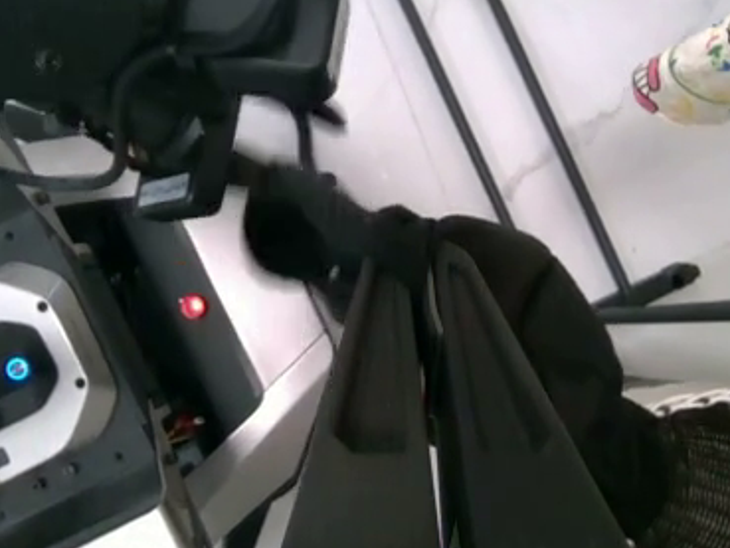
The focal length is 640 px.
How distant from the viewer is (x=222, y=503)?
69.9cm

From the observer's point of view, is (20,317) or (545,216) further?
(545,216)

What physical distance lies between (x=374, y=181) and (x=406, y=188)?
0.170ft

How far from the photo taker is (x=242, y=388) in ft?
2.299

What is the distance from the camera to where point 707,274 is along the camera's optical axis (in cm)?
109.5

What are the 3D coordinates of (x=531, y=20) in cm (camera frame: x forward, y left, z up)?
(107.6, -27.8, 42.5)

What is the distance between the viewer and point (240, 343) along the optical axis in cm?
70.5

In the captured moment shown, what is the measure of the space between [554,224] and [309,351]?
1.738 feet

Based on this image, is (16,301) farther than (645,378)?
No

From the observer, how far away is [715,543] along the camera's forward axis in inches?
37.71

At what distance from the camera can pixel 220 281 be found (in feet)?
2.334

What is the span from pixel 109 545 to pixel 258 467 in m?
0.272

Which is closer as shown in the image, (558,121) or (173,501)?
(173,501)

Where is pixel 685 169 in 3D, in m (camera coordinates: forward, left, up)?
(1.104, -0.551, 0.181)

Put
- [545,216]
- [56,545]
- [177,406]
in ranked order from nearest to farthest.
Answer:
[56,545] → [177,406] → [545,216]

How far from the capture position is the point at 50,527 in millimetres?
452

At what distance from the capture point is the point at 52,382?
451mm

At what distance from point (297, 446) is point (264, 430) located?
0.149 ft

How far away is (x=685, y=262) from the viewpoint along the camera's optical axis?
3.486 feet

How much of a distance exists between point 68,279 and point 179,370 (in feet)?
0.851

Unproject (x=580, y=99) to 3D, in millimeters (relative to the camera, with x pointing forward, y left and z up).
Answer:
(1080, -362, 293)

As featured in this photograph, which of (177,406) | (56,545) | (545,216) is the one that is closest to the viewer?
(56,545)

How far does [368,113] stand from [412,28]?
161mm
